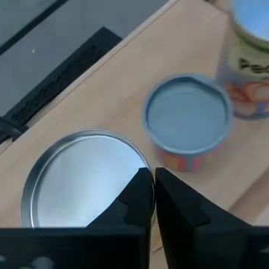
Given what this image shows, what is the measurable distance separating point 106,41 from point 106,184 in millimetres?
655

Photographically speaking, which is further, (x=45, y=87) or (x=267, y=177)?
(x=45, y=87)

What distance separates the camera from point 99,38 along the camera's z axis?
0.71 meters

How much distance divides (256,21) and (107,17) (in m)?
1.52

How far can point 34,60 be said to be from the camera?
1471 millimetres

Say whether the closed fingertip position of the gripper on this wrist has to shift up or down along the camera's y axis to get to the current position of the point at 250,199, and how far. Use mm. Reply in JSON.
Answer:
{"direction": "down", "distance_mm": 44}

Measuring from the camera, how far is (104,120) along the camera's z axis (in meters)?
0.25

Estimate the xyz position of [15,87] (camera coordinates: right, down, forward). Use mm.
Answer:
(-706, -276, 1415)

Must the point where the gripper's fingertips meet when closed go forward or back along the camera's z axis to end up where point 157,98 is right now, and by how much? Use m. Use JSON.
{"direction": "forward", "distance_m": 0.082}

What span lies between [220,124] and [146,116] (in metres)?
0.05

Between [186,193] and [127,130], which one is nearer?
[186,193]

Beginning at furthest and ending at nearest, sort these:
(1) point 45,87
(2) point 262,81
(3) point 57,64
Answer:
(3) point 57,64, (1) point 45,87, (2) point 262,81

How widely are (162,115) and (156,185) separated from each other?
0.10 m

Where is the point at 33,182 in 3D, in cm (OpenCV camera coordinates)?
(-5.5, 2.6, 13.0)

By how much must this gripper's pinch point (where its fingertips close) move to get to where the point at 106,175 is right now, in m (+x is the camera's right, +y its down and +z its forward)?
(-0.023, 0.001, 0.015)

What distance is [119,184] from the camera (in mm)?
122

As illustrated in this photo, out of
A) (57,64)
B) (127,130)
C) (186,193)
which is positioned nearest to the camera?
(186,193)

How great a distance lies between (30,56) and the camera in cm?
148.9

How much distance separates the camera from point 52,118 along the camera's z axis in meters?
0.26

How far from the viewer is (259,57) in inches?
6.05

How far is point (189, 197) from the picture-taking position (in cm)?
7.5

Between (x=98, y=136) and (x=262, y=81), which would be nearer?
(x=98, y=136)

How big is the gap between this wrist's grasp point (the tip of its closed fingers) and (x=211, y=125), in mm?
83

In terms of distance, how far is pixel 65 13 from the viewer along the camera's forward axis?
158.3cm

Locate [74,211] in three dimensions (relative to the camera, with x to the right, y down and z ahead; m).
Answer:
(-0.031, 0.040, 0.124)

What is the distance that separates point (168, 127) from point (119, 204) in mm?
116
